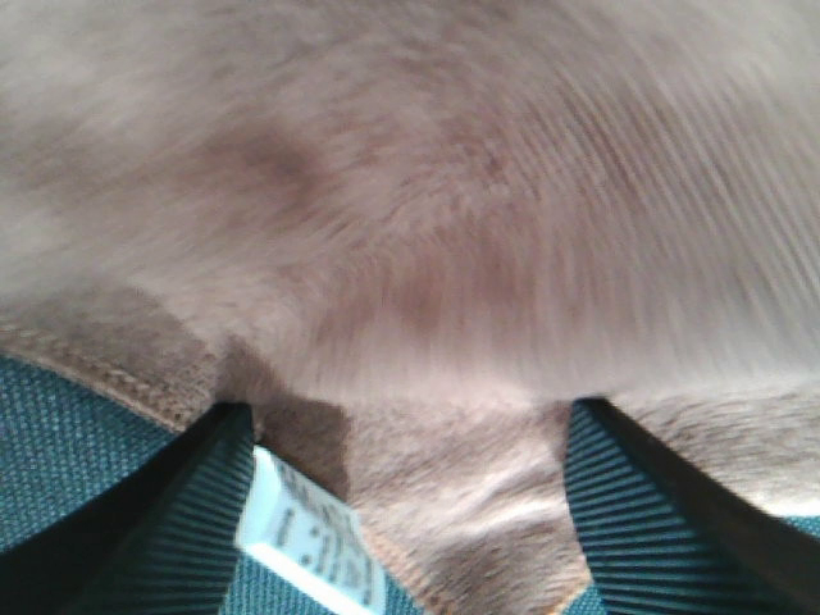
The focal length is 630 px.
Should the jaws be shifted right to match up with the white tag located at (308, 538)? No
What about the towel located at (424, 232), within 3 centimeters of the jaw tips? No
